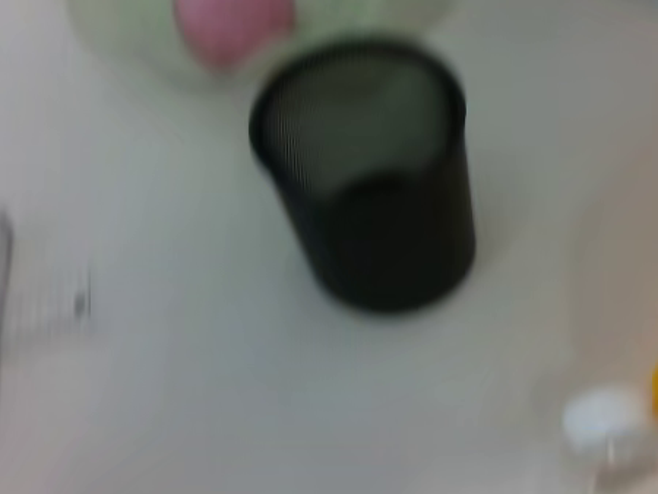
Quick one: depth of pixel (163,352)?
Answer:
Approx. 0.405m.
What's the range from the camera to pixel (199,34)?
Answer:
Approx. 0.453m.
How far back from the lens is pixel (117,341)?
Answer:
Approx. 0.413m.
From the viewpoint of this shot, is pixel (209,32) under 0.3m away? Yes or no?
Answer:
No.
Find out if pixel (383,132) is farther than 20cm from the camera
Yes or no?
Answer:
Yes.
